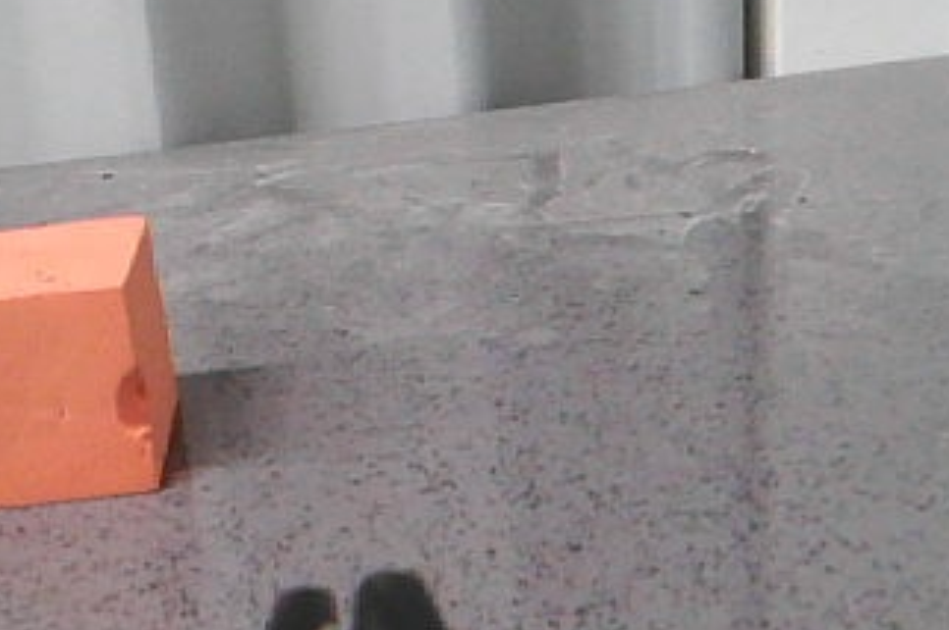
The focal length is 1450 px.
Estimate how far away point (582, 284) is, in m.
0.514
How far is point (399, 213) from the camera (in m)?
0.609
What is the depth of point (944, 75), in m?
0.712
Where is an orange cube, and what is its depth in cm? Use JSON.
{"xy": [36, 322], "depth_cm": 38.5}
